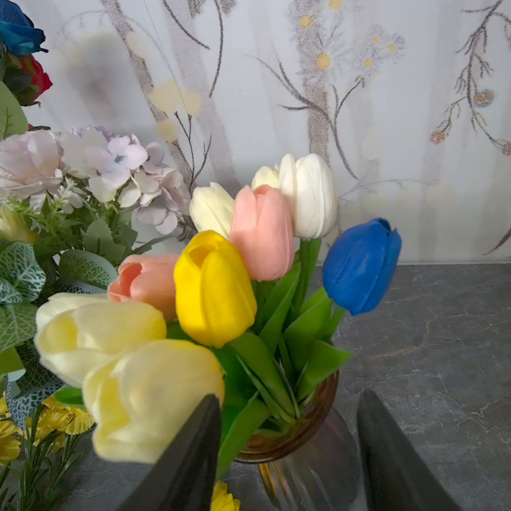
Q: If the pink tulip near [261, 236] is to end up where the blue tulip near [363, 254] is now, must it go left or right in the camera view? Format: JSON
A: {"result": "right"}
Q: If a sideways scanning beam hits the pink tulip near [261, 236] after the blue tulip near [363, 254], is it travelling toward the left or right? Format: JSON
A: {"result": "left"}
